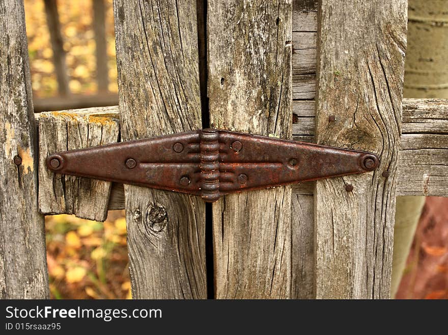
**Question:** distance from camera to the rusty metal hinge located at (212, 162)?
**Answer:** Maybe 70.6 centimetres.

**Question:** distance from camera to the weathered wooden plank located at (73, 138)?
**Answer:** Maybe 71.5 centimetres.

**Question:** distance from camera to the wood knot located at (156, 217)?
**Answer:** Maybe 73.6 centimetres.

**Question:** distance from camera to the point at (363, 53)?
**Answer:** Maybe 69.8 centimetres.

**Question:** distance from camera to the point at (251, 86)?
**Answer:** Maybe 70.0 centimetres.

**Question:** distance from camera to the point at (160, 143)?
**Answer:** Maybe 70.9 centimetres.

